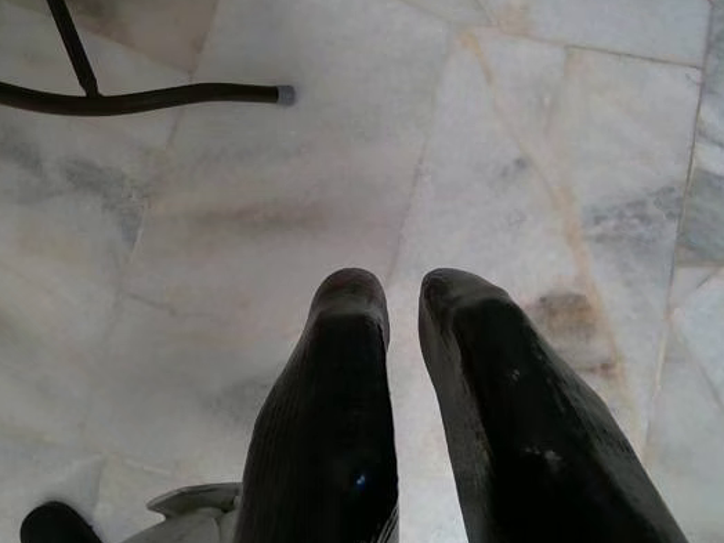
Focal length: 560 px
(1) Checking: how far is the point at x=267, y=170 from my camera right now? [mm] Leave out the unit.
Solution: 727
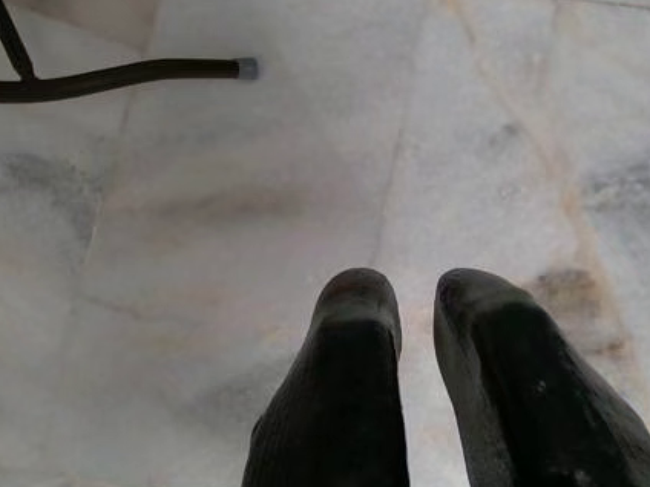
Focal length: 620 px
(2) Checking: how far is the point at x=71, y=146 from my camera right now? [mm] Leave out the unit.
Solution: 775
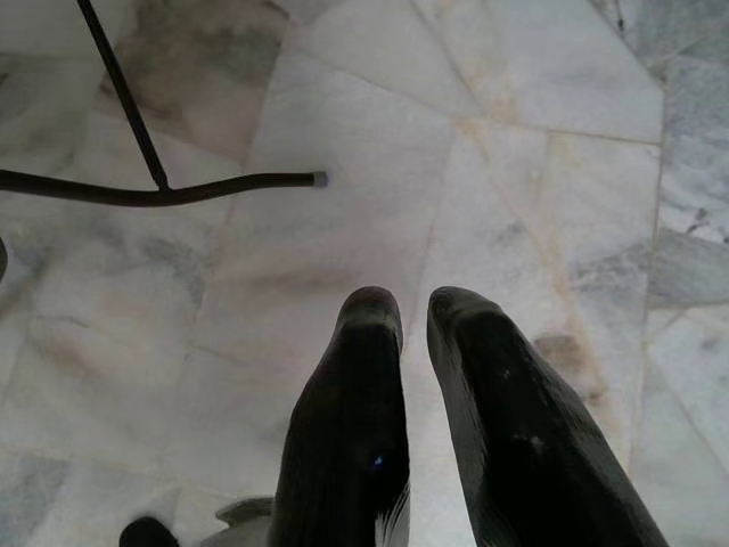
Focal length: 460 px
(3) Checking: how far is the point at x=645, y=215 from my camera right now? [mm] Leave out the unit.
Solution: 701
